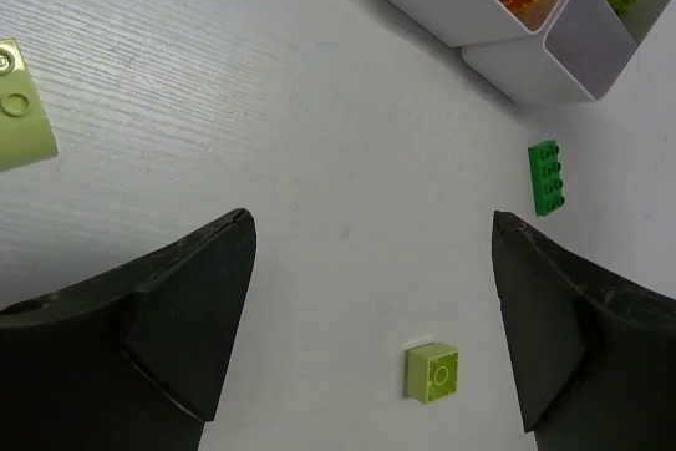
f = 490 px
Question: Do you know how wide the small lime brick at (432, 364) is?
Answer: around 3.7 centimeters

Question: Where along the depth axis is the small lime brick at (432, 364), counting from the camera?
Answer: around 33.2 centimeters

